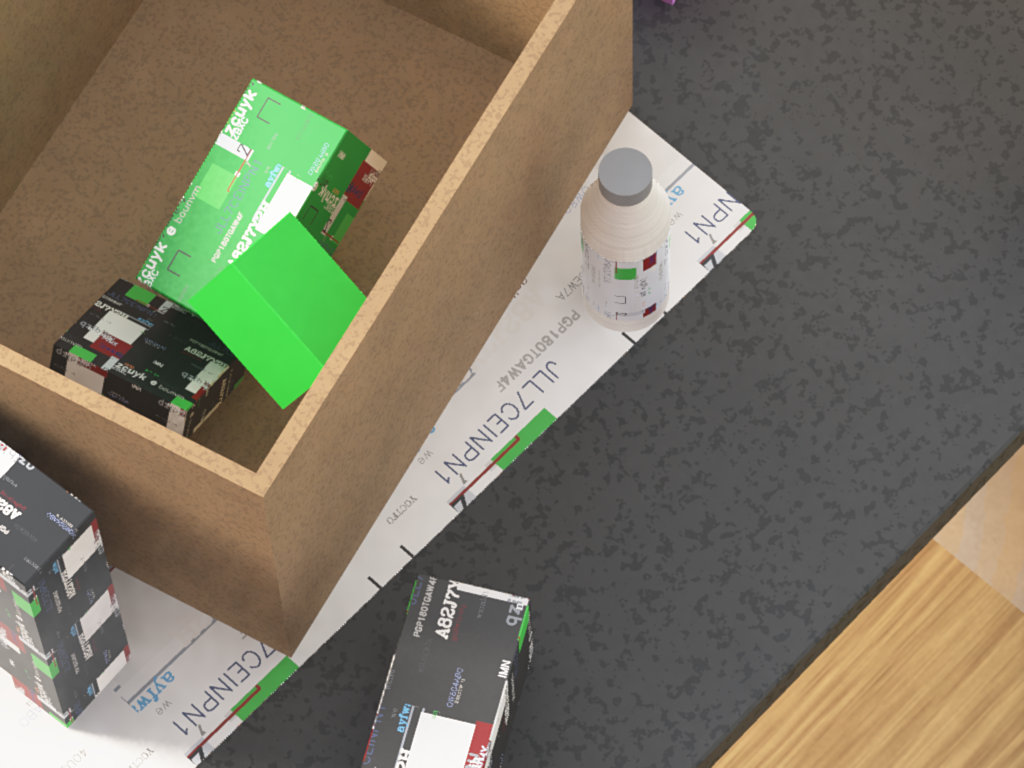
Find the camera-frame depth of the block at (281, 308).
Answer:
2.52 meters
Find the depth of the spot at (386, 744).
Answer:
2.51 meters
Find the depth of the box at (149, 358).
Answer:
2.64 meters
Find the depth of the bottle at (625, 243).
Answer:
2.60 meters
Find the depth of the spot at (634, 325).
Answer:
2.69 meters
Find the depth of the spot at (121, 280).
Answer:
2.68 meters
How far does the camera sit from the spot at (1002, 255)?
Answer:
2.71 meters
